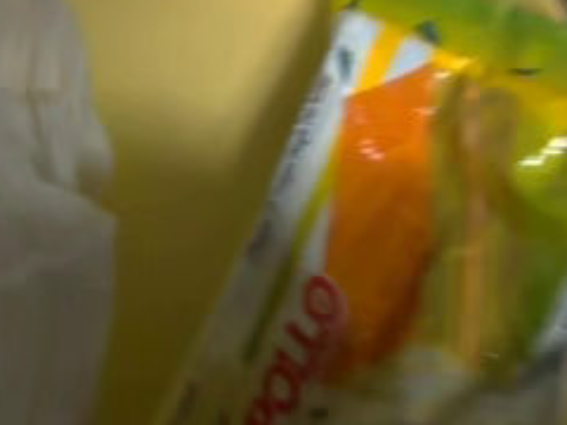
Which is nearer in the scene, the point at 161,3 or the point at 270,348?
the point at 270,348

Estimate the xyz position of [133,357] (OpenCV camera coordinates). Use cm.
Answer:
(-2.7, 2.6, 13.4)

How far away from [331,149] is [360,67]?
0.050ft

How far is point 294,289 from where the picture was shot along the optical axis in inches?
4.67

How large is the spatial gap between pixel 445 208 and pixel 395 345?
0.023m

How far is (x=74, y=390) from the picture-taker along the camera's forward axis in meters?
0.111

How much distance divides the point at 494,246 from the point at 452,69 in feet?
0.098

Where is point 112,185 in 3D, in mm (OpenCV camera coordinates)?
(-32, -5, 139)

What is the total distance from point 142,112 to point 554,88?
70 millimetres

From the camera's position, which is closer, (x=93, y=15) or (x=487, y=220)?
(x=487, y=220)

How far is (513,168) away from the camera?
12.2cm

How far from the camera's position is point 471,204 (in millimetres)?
123

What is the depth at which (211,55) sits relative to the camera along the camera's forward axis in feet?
0.469

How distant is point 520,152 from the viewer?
0.122 metres

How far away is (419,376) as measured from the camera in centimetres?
11.7

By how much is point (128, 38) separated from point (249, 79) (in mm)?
24

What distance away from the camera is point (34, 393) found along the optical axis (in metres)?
0.108

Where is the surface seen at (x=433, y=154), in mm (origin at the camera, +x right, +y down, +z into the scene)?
(23, -9, 127)

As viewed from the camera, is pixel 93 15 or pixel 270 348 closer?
pixel 270 348

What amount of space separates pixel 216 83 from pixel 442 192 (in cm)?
4.6

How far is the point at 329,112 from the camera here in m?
0.125
